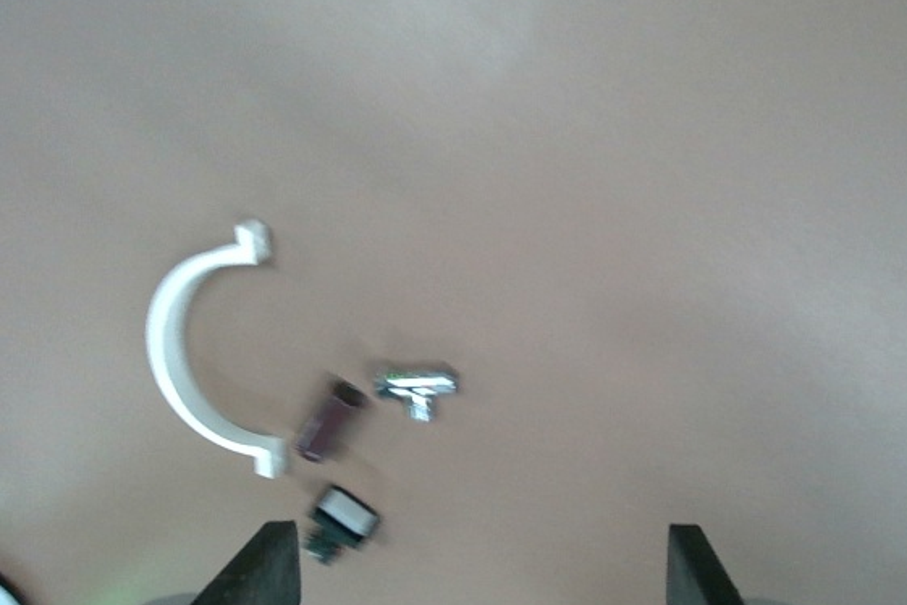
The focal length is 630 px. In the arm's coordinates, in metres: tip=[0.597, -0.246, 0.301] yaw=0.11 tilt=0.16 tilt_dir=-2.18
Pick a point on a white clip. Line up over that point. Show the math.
White clip: at (167, 338)
Going straight down, the gripper lands at: (552, 321)
Error right in the image ≈ -0.301 m
Error up in the image ≈ -0.014 m
Image right, in the arm's axes = (cos(yaw), sin(yaw)) = (cos(0.11), sin(0.11)) = (0.994, 0.110)
Image up, in the arm's axes = (-sin(yaw), cos(yaw)) = (-0.110, 0.994)
Move = error right × image right + error up × image up = -0.301 × (0.994, 0.110) + (-0.014) × (-0.110, 0.994) = (-0.298, -0.047) m
Goal = tip + move = (0.597, -0.246) + (-0.298, -0.047) = (0.299, -0.293) m
Distance to move = √((-0.298)² + (-0.047)²) = 0.302 m
Lined up before moving (within 0.02 m)? 0.302 ≥ 0.02, so no
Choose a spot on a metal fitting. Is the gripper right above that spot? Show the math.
Metal fitting: at (417, 387)
Going straight down, the gripper lands at: (552, 321)
Error right in the image ≈ -0.100 m
Error up in the image ≈ -0.048 m
Image right, in the arm's axes = (cos(yaw), sin(yaw)) = (cos(0.11), sin(0.11)) = (0.994, 0.110)
Image up, in the arm's axes = (-sin(yaw), cos(yaw)) = (-0.110, 0.994)
Move = error right × image right + error up × image up = -0.100 × (0.994, 0.110) + (-0.048) × (-0.110, 0.994) = (-0.094, -0.059) m
Goal = tip + move = (0.597, -0.246) + (-0.094, -0.059) = (0.503, -0.305) m
Distance to move = √((-0.094)² + (-0.059)²) = 0.111 m
Lined up (within 0.02 m)? 0.111 ≥ 0.02, so no
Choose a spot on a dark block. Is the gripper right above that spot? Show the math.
Dark block: at (332, 423)
Going straight down, the gripper lands at: (552, 321)
Error right in the image ≈ -0.169 m
Error up in the image ≈ -0.079 m
Image right, in the arm's axes = (cos(yaw), sin(yaw)) = (cos(0.11), sin(0.11)) = (0.994, 0.110)
Image up, in the arm's axes = (-sin(yaw), cos(yaw)) = (-0.110, 0.994)
Move = error right × image right + error up × image up = -0.169 × (0.994, 0.110) + (-0.079) × (-0.110, 0.994) = (-0.159, -0.097) m
Goal = tip + move = (0.597, -0.246) + (-0.159, -0.097) = (0.438, -0.343) m
Distance to move = √((-0.159)² + (-0.097)²) = 0.186 m
Lined up (within 0.02 m)? 0.186 ≥ 0.02, so no
